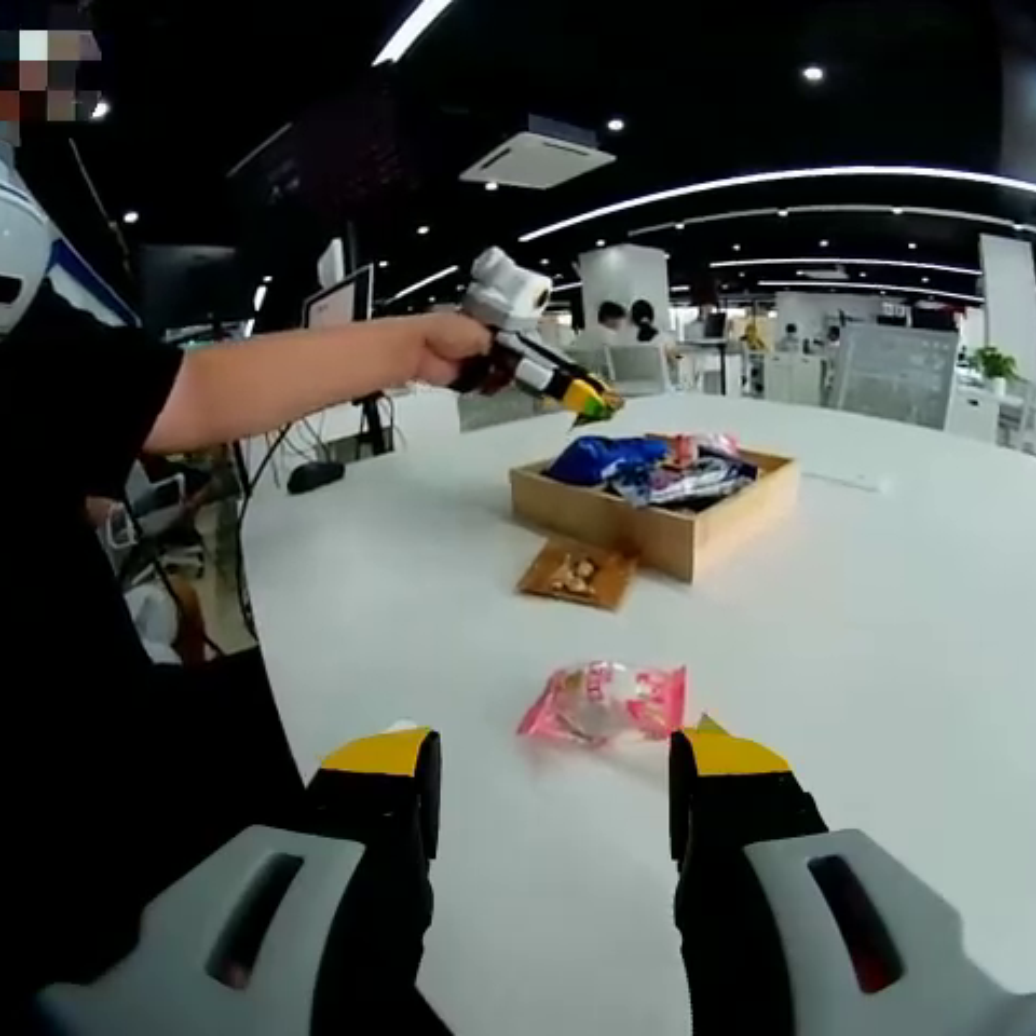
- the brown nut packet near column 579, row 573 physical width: 70 mm
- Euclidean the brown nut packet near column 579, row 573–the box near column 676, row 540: 69 mm
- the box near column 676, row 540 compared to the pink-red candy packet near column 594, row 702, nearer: the pink-red candy packet
